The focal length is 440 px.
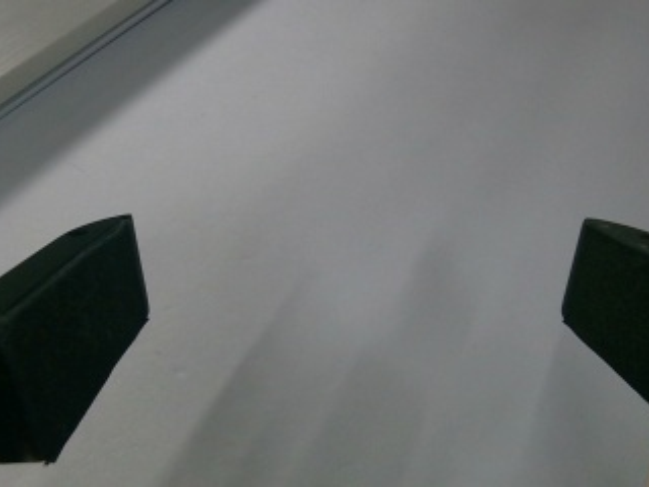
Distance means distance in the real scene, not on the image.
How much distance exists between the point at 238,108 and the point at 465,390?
14.4cm

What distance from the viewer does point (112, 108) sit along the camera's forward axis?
7.69 inches

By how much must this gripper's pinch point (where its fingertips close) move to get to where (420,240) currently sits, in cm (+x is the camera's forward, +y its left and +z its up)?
(4.3, -2.4, 0.3)

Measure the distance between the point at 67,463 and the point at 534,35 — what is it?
25.6cm

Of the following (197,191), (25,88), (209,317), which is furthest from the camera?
(25,88)

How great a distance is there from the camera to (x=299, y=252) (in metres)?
0.153

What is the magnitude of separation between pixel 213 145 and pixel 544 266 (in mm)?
134

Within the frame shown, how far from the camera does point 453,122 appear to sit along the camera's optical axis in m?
0.184

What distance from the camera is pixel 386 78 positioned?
0.657 ft

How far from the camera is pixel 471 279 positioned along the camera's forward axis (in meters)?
0.146

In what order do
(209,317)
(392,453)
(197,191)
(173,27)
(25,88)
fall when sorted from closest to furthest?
(392,453) < (209,317) < (197,191) < (25,88) < (173,27)

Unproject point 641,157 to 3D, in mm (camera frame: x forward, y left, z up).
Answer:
(172, -125, 34)

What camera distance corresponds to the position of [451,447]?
0.390ft

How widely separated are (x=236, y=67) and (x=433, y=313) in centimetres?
14.6

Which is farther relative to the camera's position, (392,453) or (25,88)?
(25,88)

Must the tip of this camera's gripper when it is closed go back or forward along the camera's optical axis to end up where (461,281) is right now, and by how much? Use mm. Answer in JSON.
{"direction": "forward", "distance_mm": 34}

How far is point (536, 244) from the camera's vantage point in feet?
0.499

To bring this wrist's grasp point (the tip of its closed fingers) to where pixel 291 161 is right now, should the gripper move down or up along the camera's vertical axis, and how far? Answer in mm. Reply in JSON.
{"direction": "up", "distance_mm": 35}

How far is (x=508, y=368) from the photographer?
5.11 inches

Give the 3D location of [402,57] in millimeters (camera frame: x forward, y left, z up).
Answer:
(207, -37, 88)

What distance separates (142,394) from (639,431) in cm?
14.0

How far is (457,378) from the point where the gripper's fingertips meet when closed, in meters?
0.050

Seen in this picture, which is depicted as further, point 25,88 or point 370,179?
point 25,88

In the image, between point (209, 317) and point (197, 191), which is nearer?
point (209, 317)

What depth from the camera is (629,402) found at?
0.406 feet

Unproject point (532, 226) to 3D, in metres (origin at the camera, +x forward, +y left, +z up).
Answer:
(0.156, -0.074, 0.006)

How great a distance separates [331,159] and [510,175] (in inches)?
2.73
